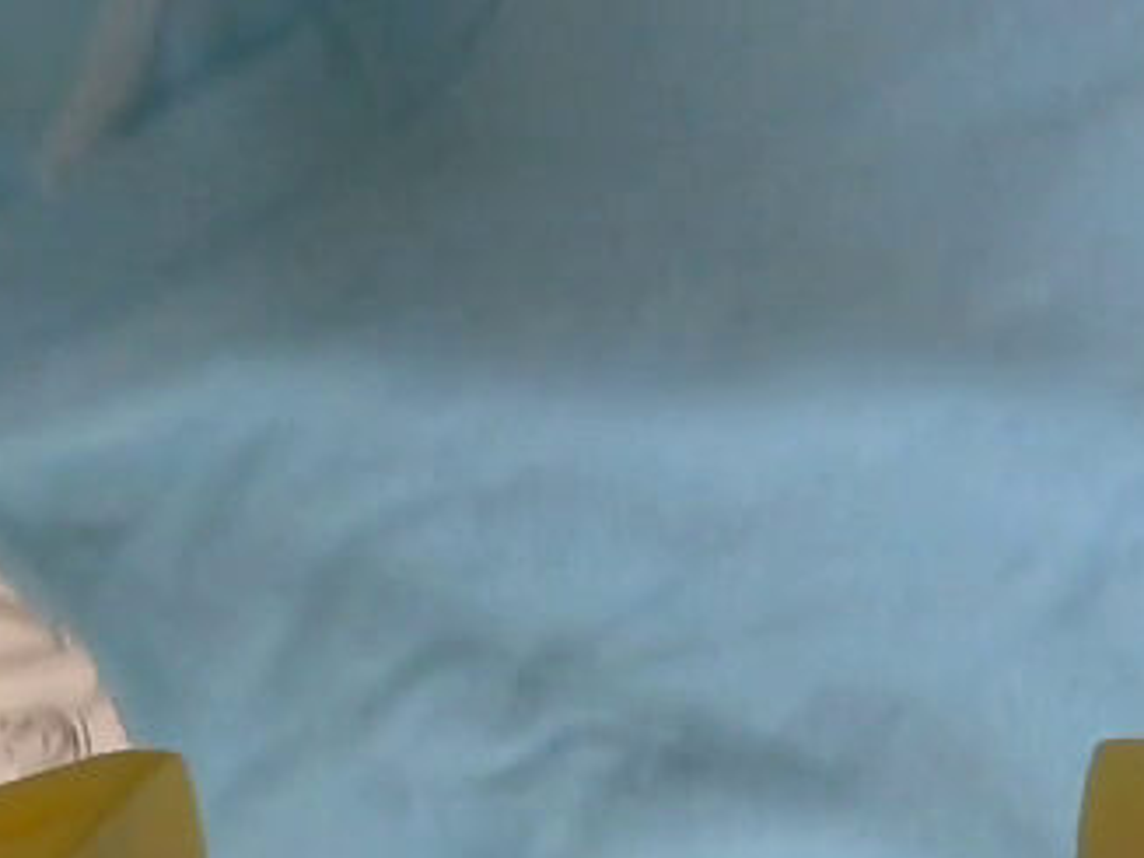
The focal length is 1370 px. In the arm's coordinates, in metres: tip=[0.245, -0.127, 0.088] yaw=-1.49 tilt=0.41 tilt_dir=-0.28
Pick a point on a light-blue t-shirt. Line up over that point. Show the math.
Light-blue t-shirt: at (855, 162)
Where the gripper would land: (542, 542)
Offset right in the image ≈ 0.040 m
Offset up in the image ≈ 0.047 m
Image right, in the arm's axes = (cos(yaw), sin(yaw)) = (cos(-1.49), sin(-1.49)) = (0.081, -0.997)
Image up, in the arm's axes = (-sin(yaw), cos(yaw)) = (0.997, 0.081)
Move = offset right * image right + offset up * image up = 0.040 * (0.081, -0.997) + 0.047 * (0.997, 0.081) = (0.050, -0.036) m
Target = tip + move = (0.245, -0.127) + (0.050, -0.036) = (0.295, -0.163) m
Distance to move = sqrt(0.050^2 + (-0.036)^2) = 0.062 m
Lined up before moving (within 0.02 m)? 0.062 >= 0.02, so no
